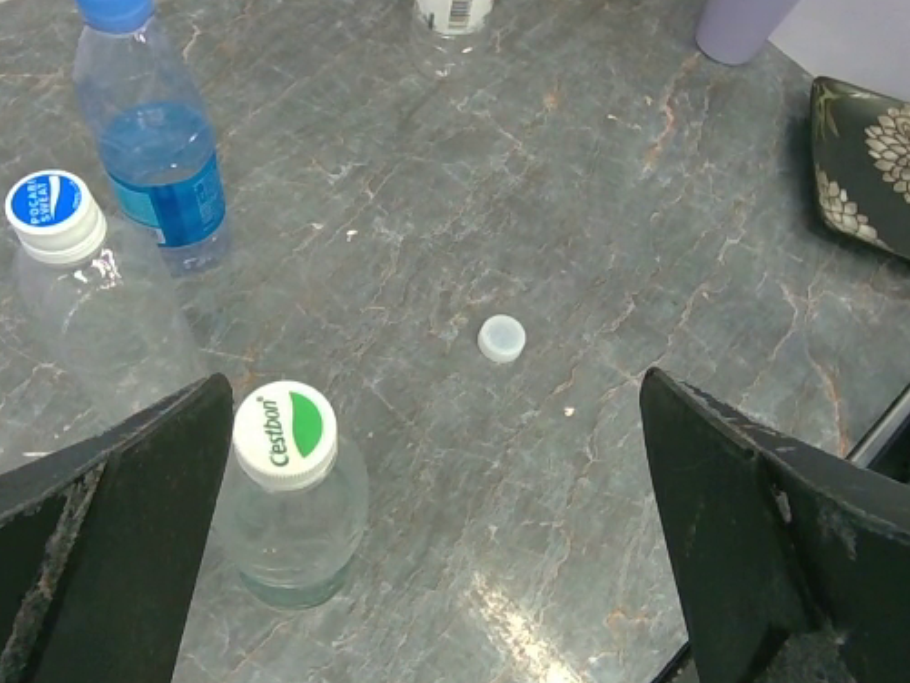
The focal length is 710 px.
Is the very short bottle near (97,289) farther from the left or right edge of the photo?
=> Right.
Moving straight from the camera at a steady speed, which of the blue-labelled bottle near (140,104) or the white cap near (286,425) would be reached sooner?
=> The white cap.
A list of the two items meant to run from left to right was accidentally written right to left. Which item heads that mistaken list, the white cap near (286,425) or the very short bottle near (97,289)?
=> The white cap.
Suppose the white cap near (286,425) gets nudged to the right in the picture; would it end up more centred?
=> Yes.
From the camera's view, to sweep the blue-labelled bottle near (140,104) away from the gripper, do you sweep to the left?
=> Yes.
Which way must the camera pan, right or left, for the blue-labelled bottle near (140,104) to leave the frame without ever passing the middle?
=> Right.
